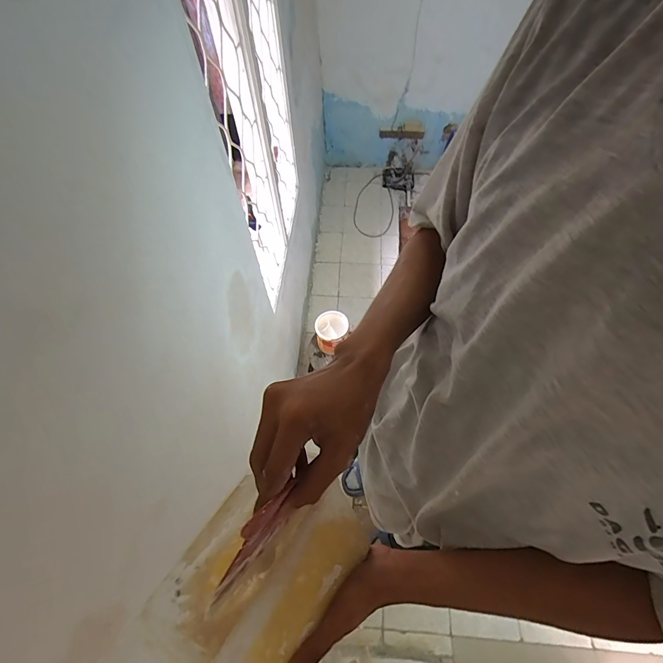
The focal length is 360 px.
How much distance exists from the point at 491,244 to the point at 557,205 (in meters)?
0.049

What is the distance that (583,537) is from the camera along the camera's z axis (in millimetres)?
259

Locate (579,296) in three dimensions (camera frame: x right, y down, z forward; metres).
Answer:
(0.131, -0.019, 0.190)

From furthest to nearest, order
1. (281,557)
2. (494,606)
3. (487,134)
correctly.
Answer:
(494,606) > (281,557) > (487,134)

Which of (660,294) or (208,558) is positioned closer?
(660,294)

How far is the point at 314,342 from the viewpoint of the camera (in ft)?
6.070

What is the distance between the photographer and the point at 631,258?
0.163 m

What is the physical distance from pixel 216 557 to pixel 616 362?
1.252 ft

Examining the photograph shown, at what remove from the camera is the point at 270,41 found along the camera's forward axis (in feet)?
4.549

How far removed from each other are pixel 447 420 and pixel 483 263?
0.151m

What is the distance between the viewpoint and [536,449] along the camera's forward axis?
0.236 m

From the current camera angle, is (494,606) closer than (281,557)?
No

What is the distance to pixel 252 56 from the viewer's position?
47.27 inches

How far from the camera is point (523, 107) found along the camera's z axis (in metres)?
0.229

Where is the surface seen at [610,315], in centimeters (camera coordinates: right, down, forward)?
(13.7, -0.8, 17.7)

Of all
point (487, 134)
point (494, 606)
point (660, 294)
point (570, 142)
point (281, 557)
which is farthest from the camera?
point (494, 606)

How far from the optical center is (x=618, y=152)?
0.540 feet

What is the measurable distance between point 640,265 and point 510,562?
1.106 feet

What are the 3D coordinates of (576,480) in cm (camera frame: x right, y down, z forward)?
(15.2, 9.2, 22.3)

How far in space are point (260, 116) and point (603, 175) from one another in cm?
138.1

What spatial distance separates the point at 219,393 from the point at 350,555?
84.7 cm

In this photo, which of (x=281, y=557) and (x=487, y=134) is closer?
(x=487, y=134)

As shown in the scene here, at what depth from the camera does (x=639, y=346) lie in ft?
0.548
